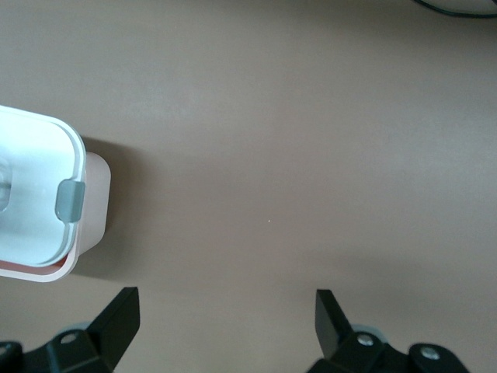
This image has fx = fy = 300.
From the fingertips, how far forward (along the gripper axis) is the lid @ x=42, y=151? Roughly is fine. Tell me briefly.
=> The axial distance from the jaws to the lid @ x=42, y=151 is 12 in.
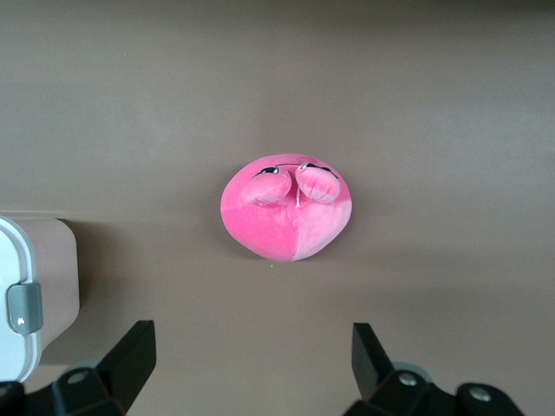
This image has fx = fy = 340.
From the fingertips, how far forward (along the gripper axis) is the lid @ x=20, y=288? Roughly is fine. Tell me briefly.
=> The axial distance from the jaws to the lid @ x=20, y=288 is 10 in.
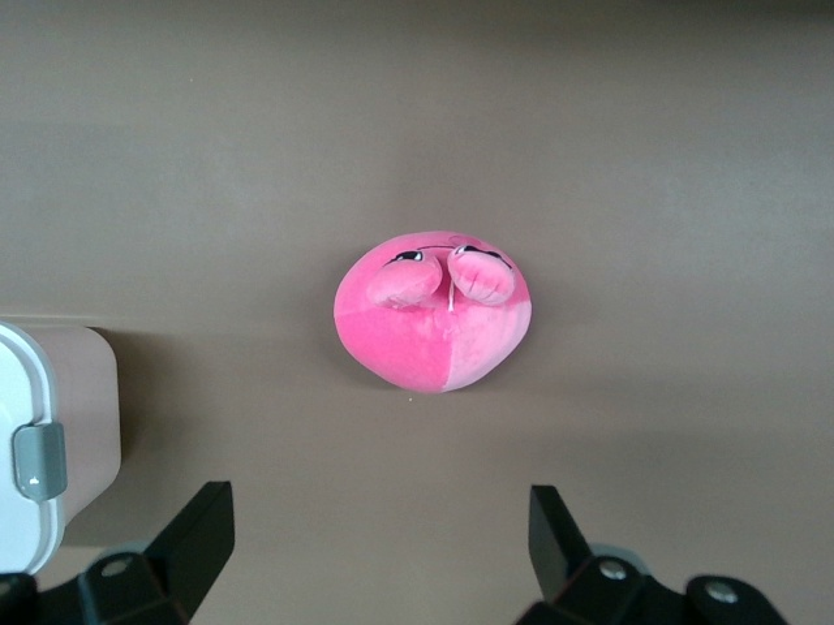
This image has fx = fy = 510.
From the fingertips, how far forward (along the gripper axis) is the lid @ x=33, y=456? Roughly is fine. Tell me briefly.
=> The axial distance from the jaws to the lid @ x=33, y=456 is 10 in.
